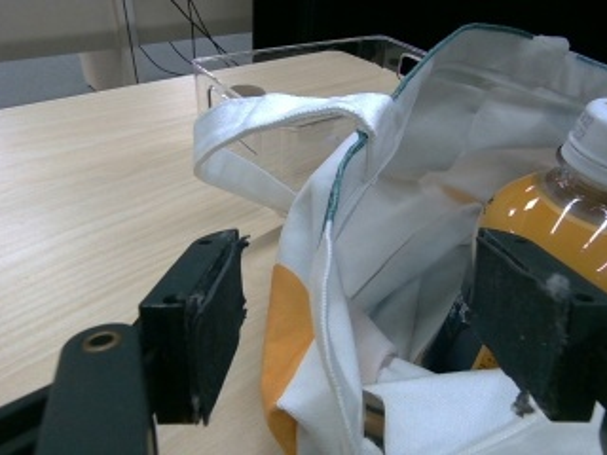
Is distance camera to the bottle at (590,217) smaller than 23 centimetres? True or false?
True.
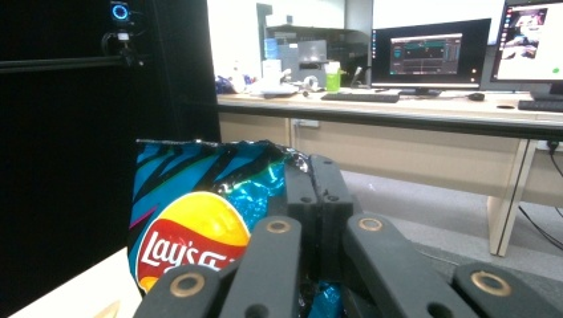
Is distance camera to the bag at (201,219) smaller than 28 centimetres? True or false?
True.
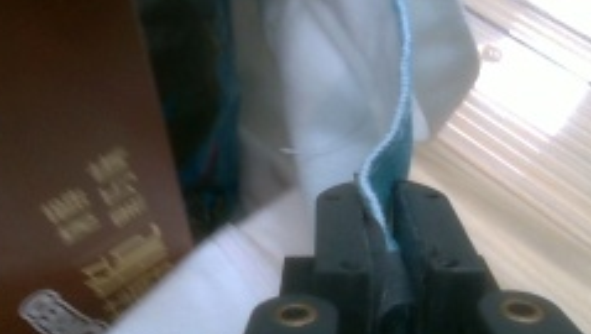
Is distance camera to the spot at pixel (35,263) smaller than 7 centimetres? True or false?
False.
